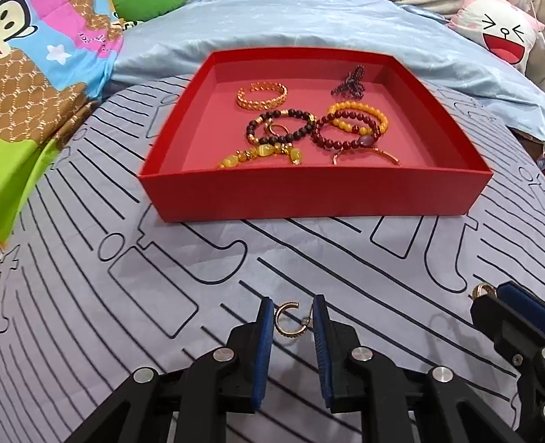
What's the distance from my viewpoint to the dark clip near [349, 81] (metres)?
0.289 metres
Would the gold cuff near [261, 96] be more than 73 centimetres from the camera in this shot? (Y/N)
N
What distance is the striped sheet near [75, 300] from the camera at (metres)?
0.154 metres
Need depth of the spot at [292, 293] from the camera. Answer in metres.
0.155 metres
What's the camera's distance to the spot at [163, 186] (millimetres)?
155 millimetres
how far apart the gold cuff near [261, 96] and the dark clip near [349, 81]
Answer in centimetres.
11.1 centimetres
